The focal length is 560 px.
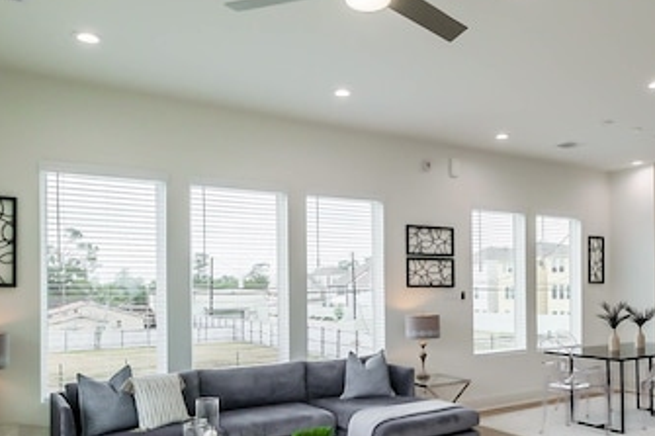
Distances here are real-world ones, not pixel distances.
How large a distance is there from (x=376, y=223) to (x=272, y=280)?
1267 millimetres

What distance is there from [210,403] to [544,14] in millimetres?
2975

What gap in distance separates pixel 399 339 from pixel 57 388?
10.1 feet

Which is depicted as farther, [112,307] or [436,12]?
[112,307]

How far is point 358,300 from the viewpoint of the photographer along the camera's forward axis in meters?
5.71

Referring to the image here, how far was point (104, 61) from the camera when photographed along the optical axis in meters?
4.32

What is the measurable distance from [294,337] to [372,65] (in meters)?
2.52

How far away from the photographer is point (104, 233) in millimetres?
4743

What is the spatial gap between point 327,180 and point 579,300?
3.90m

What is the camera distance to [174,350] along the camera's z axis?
4.78 metres

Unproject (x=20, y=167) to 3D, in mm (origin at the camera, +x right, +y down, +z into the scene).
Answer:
(-2189, -329, 4511)

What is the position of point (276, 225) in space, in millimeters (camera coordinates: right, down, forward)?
(-452, 99, 5450)

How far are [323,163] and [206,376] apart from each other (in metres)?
2.30

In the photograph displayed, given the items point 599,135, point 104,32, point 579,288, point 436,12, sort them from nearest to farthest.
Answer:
point 436,12 → point 104,32 → point 599,135 → point 579,288

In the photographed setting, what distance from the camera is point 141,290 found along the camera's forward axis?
15.8 feet

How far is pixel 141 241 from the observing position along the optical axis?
15.9 feet

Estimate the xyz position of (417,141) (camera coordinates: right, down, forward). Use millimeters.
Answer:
(1002, -803, 6204)

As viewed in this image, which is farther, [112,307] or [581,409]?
[581,409]

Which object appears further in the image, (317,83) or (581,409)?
(581,409)

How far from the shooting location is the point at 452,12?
11.2ft

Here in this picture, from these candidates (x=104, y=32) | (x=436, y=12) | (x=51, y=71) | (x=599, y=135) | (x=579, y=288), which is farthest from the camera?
(x=579, y=288)

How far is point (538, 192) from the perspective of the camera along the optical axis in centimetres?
691

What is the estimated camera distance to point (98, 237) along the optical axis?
4.72 m
